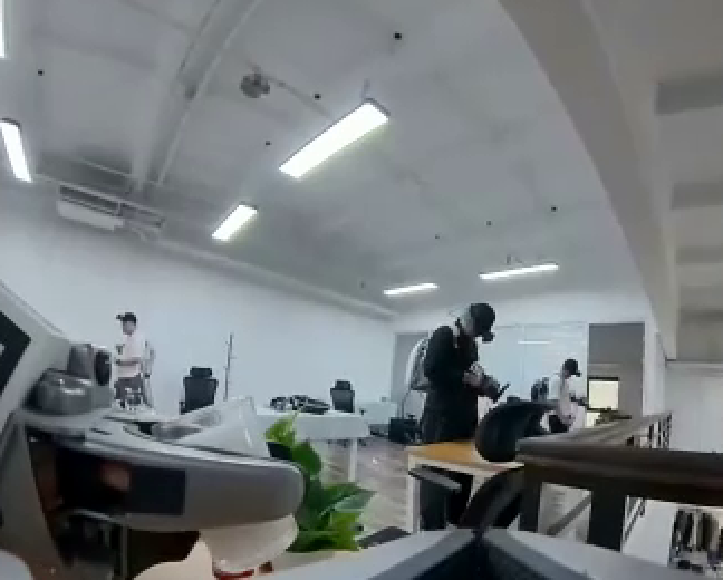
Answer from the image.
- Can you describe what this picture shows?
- A white-walled room with long ceiling lights, desks and chairs, and people in dark caps standing around, with part of a grey machine close to the camera.
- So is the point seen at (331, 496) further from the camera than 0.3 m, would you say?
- Yes.
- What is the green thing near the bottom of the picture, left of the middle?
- A leafy plant
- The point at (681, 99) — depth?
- 2.08 m or so.
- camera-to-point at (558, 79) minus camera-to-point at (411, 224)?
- Looks like -4.73 m.
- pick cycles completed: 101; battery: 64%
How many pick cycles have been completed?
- 101 pick cycles
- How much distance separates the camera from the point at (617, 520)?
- It's 0.36 m away.
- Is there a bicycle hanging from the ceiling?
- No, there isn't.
